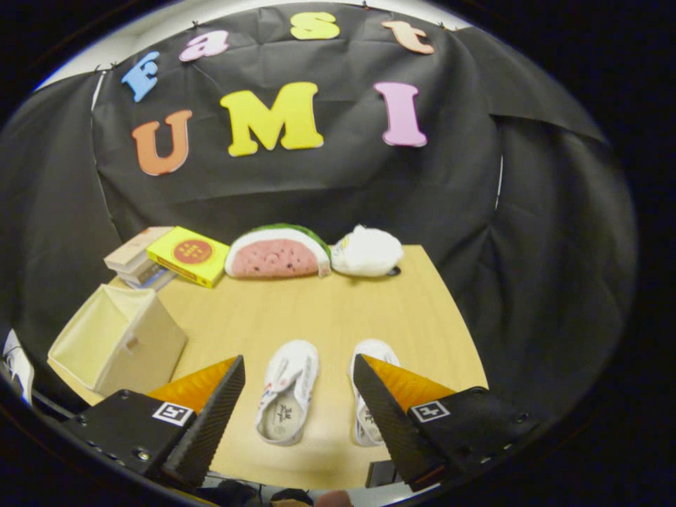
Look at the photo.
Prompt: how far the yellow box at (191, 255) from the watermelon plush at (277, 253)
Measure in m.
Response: About 0.286 m, straight-line.

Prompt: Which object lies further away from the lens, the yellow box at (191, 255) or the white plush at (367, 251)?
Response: The yellow box is the farther one.

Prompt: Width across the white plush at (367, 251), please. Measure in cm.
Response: I'd say 18.9 cm.

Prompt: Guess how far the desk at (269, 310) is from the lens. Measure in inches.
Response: About 20.6 in from the camera.

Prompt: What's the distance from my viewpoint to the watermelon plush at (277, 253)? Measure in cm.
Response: The watermelon plush at (277, 253) sits about 59.7 cm away.

